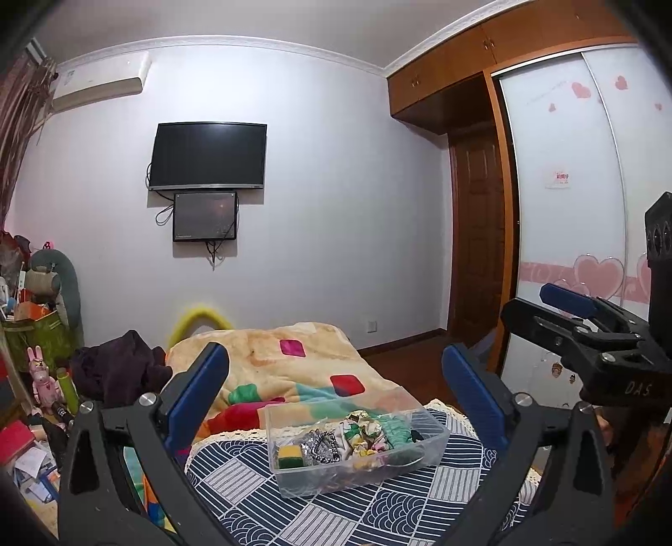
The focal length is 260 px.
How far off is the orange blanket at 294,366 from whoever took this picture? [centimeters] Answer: approximately 75.7cm
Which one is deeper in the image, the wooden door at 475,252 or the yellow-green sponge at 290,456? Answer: the wooden door
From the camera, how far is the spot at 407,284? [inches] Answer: approximately 85.1in
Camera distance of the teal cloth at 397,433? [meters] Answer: approximately 0.329m
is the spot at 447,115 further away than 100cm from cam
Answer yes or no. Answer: yes
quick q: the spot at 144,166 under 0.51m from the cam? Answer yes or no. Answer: no
